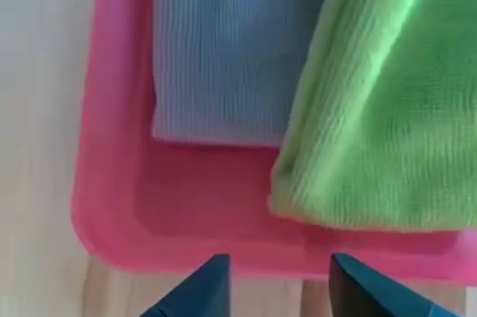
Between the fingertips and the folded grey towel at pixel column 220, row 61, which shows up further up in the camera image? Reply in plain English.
The folded grey towel at pixel column 220, row 61 is further up in the camera image.
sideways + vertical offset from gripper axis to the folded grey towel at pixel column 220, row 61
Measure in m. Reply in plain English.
It's 0.021 meters to the left and 0.050 meters up in the gripper's frame.
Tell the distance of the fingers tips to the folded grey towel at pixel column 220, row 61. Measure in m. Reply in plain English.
roughly 0.112 meters
